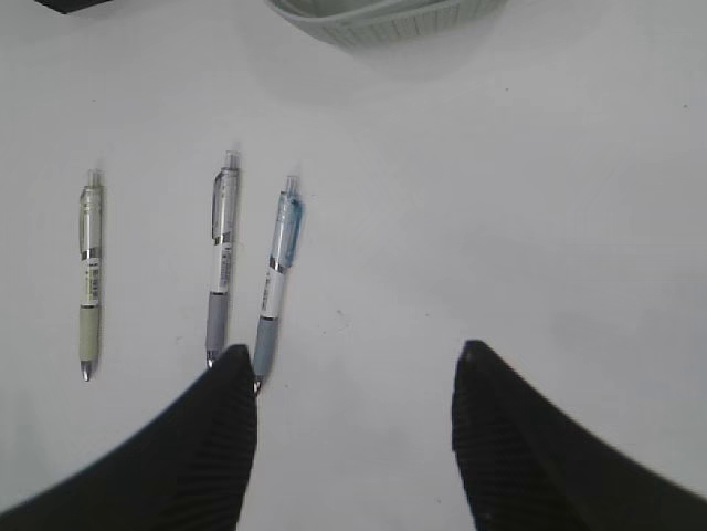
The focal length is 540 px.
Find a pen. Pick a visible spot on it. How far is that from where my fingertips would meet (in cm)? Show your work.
Where the fingertips would meet: pixel (350, 358), depth ≈ 12.1 cm
Pen: pixel (288, 220), depth ≈ 35.3 cm
Forward = object depth − fingertip depth = 35.3 − 12.1 = 23.2 cm
Right of the fingertips ≈ -4.3 cm
Down from the fingertips ≈ -4.1 cm
Straight-line distance = √(forward² + right² + down²) = √(23.2² + (-4.3)² + (-4.1)²) = 23.9 cm
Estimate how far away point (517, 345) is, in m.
0.34
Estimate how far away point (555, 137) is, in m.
0.33
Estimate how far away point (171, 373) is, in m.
0.39
